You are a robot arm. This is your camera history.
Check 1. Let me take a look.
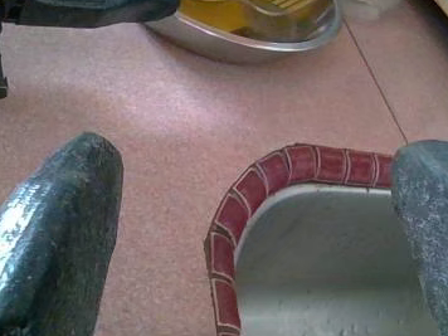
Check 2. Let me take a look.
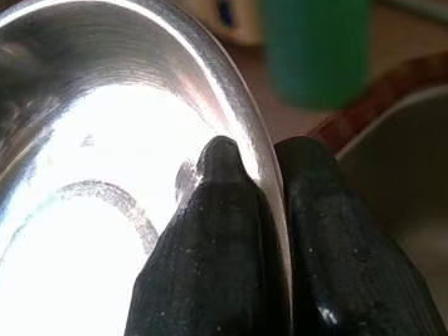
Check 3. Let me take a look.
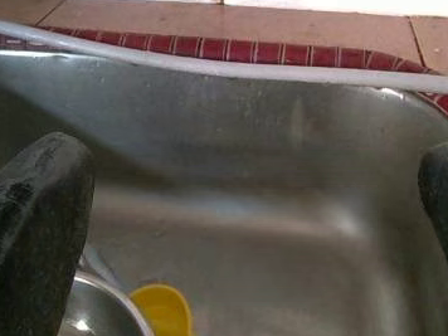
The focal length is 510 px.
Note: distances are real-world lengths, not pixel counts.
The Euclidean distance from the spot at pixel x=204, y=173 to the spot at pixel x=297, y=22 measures 14.4 cm.
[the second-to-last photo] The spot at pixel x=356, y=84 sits 28.9 cm from the camera.
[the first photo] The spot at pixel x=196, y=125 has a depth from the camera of 25.0 cm.
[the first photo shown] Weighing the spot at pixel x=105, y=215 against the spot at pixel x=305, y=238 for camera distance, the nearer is the spot at pixel x=105, y=215.
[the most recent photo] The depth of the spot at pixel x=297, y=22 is 39.2 cm.
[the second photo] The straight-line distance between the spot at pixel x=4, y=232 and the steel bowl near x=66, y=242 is 3.4 cm.
